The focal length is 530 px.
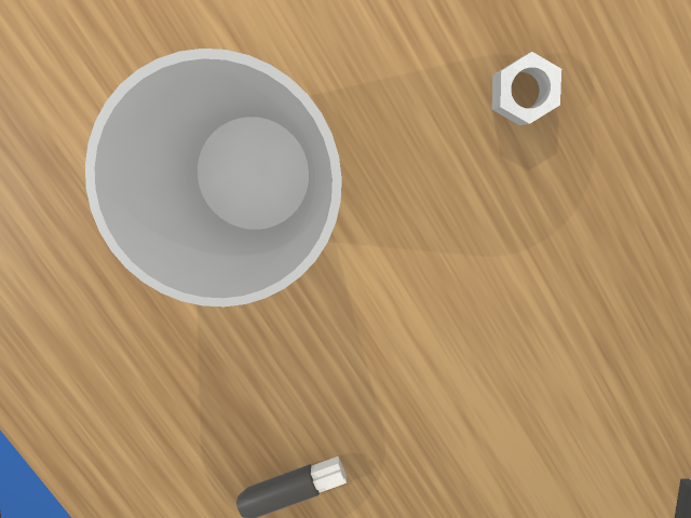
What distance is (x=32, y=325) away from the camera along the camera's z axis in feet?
0.855

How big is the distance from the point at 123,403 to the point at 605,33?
0.943ft

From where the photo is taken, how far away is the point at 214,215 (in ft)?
0.800

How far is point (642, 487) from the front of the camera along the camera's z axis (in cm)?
28.0

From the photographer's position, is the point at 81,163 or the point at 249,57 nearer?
the point at 249,57

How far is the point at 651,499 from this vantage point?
11.06 inches

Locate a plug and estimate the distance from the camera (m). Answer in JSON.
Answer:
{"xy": [290, 488], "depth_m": 0.263}

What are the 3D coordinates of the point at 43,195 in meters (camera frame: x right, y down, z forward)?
(-0.141, -0.030, 0.248)

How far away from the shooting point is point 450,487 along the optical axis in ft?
0.916

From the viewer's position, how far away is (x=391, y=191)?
0.816ft

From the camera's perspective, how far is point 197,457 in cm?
27.5

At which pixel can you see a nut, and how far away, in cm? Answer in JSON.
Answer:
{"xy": [544, 81], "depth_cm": 23.2}

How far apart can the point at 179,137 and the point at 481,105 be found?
133 mm

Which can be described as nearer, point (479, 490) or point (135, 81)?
point (135, 81)

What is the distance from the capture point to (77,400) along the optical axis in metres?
0.268

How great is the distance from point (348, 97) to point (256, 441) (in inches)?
6.96

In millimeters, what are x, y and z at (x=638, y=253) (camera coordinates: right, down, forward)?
(141, -3, 255)

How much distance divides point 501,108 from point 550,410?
15.3 centimetres

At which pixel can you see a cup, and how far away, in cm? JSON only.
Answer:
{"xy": [213, 177], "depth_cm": 24.3}

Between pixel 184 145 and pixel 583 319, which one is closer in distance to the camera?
pixel 184 145
